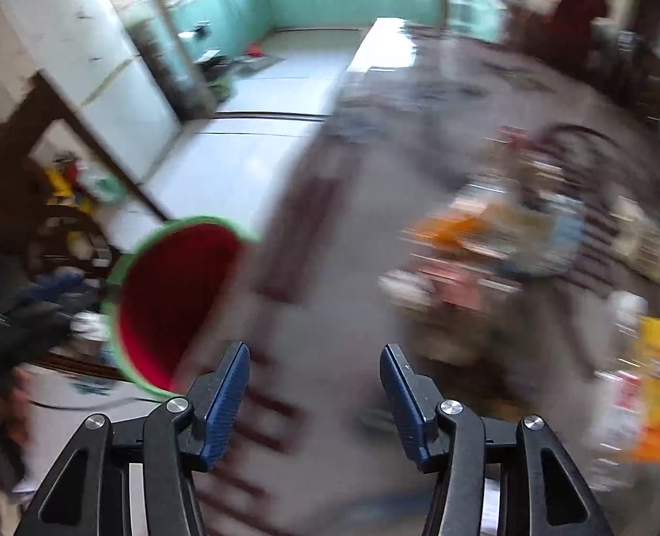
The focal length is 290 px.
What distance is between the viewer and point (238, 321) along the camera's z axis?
0.221 m

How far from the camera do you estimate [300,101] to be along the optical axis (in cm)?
147.4

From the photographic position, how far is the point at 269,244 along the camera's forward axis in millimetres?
246

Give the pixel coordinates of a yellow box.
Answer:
[659,380]

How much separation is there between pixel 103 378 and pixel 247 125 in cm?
142.9

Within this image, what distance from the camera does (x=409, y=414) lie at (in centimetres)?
7.8

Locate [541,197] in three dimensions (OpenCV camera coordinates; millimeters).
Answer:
(170, -56, 187)

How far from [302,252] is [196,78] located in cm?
161.5

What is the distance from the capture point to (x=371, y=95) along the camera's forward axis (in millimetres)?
318

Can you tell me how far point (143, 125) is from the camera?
123.1 cm

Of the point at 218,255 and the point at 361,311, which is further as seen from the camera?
the point at 218,255

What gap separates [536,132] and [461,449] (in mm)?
390

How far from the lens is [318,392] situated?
19.4 cm

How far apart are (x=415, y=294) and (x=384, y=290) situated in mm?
47

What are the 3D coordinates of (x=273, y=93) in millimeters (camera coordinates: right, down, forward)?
(-325, -1068, 1544)

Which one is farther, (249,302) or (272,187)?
(272,187)

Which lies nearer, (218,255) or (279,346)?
(279,346)

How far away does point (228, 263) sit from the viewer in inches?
17.52

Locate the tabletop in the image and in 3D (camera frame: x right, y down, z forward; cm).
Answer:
(334, 323), at (0.3, 4.0, 21.3)
